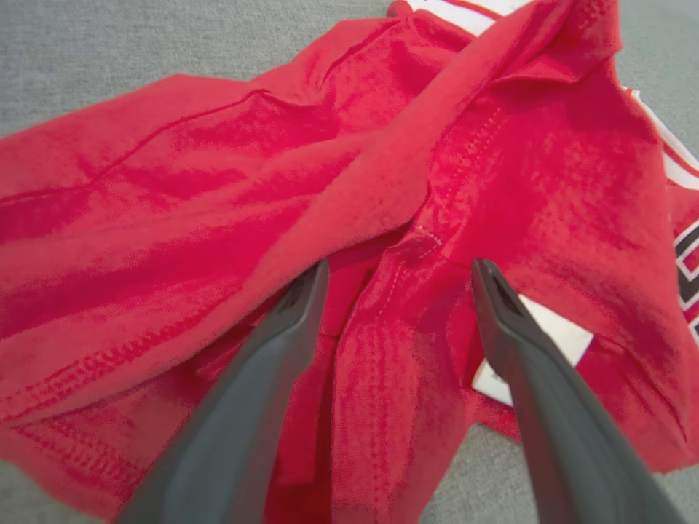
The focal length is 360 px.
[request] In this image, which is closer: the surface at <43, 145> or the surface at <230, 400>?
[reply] surface at <230, 400>
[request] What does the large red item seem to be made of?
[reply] Soft fabric
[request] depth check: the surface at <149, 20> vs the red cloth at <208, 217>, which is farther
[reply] surface at <149, 20>
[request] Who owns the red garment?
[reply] Can't tell from the photo
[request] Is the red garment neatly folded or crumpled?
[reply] Crumpled
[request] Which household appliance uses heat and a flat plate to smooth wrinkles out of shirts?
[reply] A clothes iron
